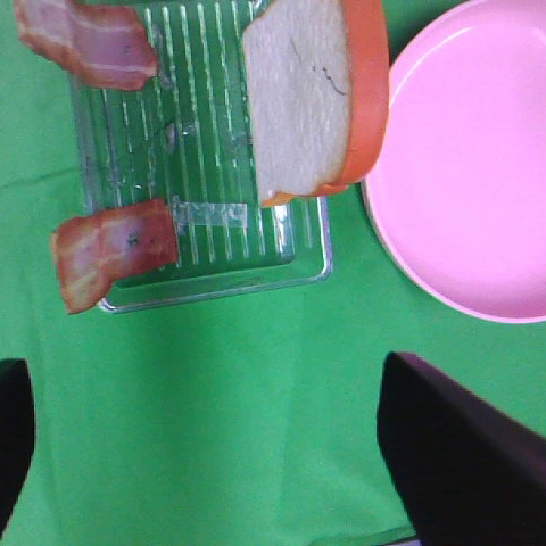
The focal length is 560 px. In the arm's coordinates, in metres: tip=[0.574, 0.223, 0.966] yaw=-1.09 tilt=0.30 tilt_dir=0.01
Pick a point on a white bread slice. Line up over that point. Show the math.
White bread slice: at (316, 54)
Spot straight below the gripper: (146, 263)
Error right in the picture ~ 0.069 m
Error up in the picture ~ 0.107 m
Picture right, in the arm's axes = (cos(yaw), sin(yaw)) = (cos(-1.09), sin(-1.09)) = (0.462, -0.887)
Picture up, in the arm's axes = (-sin(yaw), cos(yaw)) = (0.887, 0.462)
Move = error right * picture right + error up * picture up = 0.069 * (0.462, -0.887) + 0.107 * (0.887, 0.462) = (0.127, -0.012) m
Goal = tip + move = (0.574, 0.223) + (0.127, -0.012) = (0.701, 0.211) m
Distance to move = sqrt(0.127**2 + (-0.012)**2) = 0.128 m
Already lined up (within 0.02 m)? 0.128 >= 0.02, so no
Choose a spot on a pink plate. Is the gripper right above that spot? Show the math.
Pink plate: at (469, 184)
Spot straight below the gripper: (146, 263)
Error right in the picture ~ 0.212 m
Error up in the picture ~ 0.053 m
Picture right, in the arm's axes = (cos(yaw), sin(yaw)) = (cos(-1.09), sin(-1.09)) = (0.462, -0.887)
Picture up, in the arm's axes = (-sin(yaw), cos(yaw)) = (0.887, 0.462)
Move = error right * picture right + error up * picture up = 0.212 * (0.462, -0.887) + 0.053 * (0.887, 0.462) = (0.145, -0.164) m
Goal = tip + move = (0.574, 0.223) + (0.145, -0.164) = (0.719, 0.059) m
Distance to move = sqrt(0.145**2 + (-0.164)**2) = 0.219 m
Lined up (within 0.02 m)? 0.219 >= 0.02, so no
